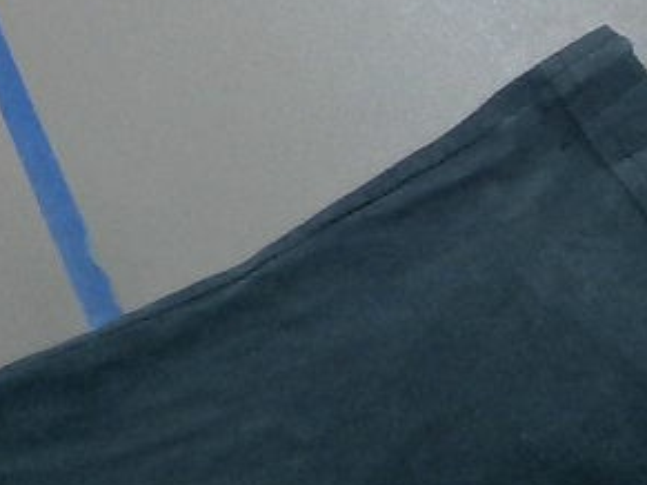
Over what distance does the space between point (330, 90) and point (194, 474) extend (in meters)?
0.12

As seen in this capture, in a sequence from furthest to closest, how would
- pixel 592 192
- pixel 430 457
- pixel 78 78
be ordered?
pixel 78 78 → pixel 592 192 → pixel 430 457

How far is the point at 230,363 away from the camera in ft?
0.89

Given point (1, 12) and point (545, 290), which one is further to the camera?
point (1, 12)

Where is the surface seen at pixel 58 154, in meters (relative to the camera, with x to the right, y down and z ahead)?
(-0.080, -0.027, 0.318)

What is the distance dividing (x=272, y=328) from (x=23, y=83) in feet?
0.41

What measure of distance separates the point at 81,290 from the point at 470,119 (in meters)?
0.12

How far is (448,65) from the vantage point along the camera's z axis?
0.30 m

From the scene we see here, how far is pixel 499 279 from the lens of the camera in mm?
263

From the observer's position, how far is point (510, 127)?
281mm

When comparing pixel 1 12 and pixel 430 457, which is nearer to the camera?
pixel 430 457

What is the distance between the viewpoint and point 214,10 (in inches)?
12.81

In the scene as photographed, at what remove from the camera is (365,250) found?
276mm

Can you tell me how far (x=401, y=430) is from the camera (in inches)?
9.90

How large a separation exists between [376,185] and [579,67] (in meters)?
0.07

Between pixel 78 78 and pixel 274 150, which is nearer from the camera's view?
pixel 274 150

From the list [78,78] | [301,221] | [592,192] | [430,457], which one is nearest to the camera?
[430,457]

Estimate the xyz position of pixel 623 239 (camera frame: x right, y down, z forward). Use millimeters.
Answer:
(77, -1, 260)

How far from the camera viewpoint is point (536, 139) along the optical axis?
27.7cm

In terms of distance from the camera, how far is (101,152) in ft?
1.03

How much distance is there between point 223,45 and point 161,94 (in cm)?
2.4

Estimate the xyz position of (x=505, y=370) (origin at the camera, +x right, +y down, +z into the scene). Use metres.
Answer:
(0.045, 0.031, 0.252)

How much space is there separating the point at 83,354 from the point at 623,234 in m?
0.14
